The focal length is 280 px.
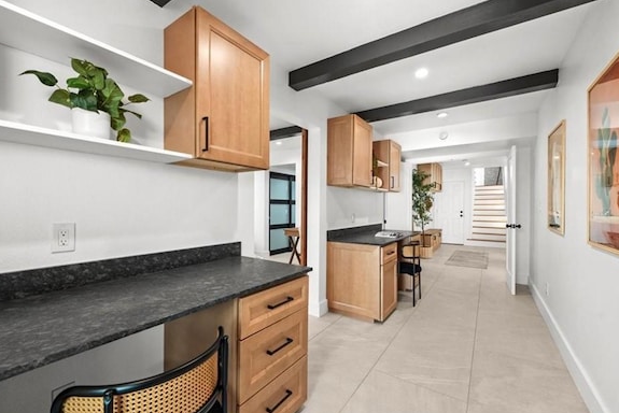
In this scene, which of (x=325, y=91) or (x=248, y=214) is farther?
(x=325, y=91)

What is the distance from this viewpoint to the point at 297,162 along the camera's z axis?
587 centimetres

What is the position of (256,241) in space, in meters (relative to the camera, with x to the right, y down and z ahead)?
(-1.34, 0.88, 7.09)

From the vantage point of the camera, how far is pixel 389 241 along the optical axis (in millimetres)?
3236

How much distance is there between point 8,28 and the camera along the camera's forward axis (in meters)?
0.99

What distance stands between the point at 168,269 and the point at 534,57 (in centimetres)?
336

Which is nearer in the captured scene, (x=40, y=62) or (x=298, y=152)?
(x=40, y=62)

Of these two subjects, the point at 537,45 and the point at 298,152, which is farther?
the point at 298,152

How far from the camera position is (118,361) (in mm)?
1367

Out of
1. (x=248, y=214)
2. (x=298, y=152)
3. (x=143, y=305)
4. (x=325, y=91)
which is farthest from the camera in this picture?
(x=298, y=152)

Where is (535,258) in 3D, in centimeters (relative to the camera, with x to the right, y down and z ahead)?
(304, 71, 395)

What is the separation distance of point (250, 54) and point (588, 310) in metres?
2.66

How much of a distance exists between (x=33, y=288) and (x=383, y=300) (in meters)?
2.81

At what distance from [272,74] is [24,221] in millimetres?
2123

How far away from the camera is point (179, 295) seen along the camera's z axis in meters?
1.17

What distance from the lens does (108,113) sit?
1213 mm

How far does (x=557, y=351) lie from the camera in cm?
246

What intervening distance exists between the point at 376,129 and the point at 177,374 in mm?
4399

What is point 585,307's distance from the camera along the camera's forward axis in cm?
193

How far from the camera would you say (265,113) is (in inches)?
72.4

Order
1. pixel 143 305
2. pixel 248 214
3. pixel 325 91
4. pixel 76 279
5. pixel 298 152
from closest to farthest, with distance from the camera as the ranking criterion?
1. pixel 143 305
2. pixel 76 279
3. pixel 248 214
4. pixel 325 91
5. pixel 298 152

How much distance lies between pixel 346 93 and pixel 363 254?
1829 mm

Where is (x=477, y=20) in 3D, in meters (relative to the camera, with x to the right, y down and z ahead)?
(1.06, -1.18, 1.86)
